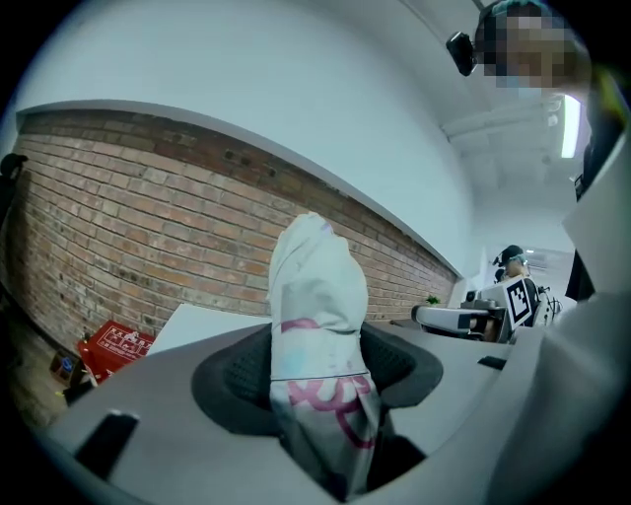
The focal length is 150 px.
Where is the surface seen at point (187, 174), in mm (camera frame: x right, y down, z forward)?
(-481, -291, 415)

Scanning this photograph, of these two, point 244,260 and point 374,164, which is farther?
point 374,164

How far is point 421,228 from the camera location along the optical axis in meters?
0.89

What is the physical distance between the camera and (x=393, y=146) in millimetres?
684

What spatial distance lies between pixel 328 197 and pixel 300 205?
0.508 ft

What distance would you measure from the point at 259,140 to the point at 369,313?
1.11m

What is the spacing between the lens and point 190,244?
458 millimetres

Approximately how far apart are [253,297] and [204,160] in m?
0.59

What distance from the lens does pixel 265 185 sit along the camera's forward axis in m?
0.56

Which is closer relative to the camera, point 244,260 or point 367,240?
point 244,260

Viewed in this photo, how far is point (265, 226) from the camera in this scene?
584 millimetres

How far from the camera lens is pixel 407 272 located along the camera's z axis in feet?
3.67

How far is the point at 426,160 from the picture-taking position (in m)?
0.87

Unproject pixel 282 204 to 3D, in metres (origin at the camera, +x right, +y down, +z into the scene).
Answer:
(-0.144, -0.200, 0.602)

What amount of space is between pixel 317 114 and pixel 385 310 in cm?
124.9

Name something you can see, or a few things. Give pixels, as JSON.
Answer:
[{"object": "folded umbrella", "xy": [316, 335]}]

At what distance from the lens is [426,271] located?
1.30 meters

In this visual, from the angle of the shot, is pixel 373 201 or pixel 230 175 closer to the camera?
pixel 230 175
